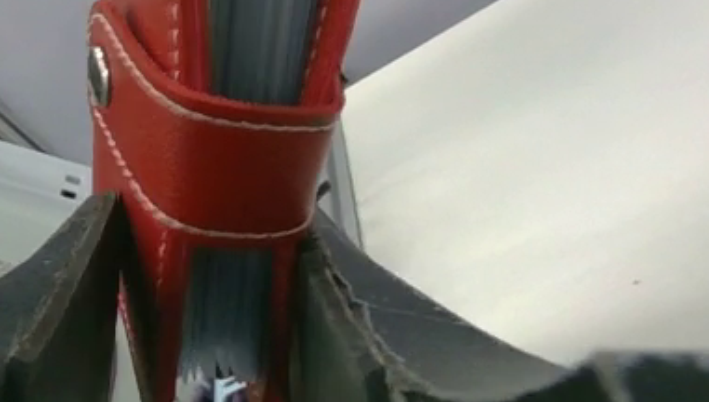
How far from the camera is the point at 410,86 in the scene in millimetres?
667

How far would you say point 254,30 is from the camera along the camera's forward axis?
10.7 centimetres

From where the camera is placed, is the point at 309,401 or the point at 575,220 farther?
the point at 575,220

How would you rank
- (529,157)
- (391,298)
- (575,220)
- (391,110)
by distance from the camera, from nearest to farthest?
(391,298) → (575,220) → (529,157) → (391,110)

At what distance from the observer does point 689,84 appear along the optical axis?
518mm

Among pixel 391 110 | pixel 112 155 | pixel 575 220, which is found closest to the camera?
pixel 112 155

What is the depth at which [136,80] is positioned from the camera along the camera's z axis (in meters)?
0.11

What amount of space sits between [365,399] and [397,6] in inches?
26.30

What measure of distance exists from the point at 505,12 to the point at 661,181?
223mm

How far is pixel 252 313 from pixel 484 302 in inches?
15.14

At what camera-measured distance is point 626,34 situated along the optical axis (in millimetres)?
570

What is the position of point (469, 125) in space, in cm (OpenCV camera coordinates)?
(8.0, -5.5, 60.1)

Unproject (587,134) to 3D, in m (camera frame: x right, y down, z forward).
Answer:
(0.143, -0.043, 0.537)

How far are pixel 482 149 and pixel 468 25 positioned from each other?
0.472 ft

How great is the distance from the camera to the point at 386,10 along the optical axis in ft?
2.35

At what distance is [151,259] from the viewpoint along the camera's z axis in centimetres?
12.4

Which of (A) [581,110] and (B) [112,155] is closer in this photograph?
(B) [112,155]

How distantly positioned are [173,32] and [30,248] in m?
0.34

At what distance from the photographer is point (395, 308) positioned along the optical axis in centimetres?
9.5

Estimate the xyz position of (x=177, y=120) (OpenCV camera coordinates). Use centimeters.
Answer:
(-2.4, -1.1, 10.7)

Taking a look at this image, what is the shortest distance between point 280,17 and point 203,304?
0.05 m

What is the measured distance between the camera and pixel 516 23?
2.100 feet

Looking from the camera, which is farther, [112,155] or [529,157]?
[529,157]
